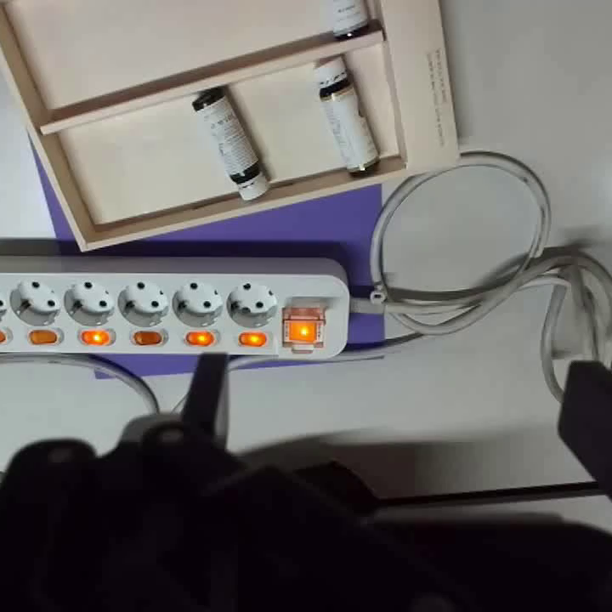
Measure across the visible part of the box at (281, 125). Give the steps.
True span ≈ 29.5 cm
Opposite edges: (26, 125), (455, 125)
Span in the image = 455 − 26 = 429 px
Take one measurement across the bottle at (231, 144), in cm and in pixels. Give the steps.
True span ≈ 8.1 cm
Opposite edges: (205, 92), (258, 196)
Span in the image = √((258 − 205)² + (196 − 92)²) = 117 px
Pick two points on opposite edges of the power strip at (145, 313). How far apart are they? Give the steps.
True span ≈ 7.9 cm
Opposite edges: (145, 354), (146, 258)
Span in the image = √((146 − 145)² + (354 − 258)²) = 96 px
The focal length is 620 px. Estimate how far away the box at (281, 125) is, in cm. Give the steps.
Depth = focal length × true span / span in the image = 620 × 29.5 / 429 = 42.6 cm
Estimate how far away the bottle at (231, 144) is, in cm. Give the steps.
Depth = focal length × true span / span in the image = 620 × 8.1 / 117 = 42.9 cm
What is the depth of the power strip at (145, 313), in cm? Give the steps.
Depth = focal length × true span / span in the image = 620 × 7.9 / 96 = 51.0 cm
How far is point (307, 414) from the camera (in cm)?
57.8
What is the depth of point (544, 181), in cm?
47.3
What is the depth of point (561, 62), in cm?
43.4
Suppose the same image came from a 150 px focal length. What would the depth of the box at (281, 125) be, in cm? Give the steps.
Depth = focal length × true span / span in the image = 150 × 29.5 / 429 = 10.3 cm
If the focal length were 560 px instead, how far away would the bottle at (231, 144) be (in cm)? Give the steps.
Depth = focal length × true span / span in the image = 560 × 8.1 / 117 = 38.8 cm
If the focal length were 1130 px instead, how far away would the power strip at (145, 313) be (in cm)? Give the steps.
Depth = focal length × true span / span in the image = 1130 × 7.9 / 96 = 93.0 cm
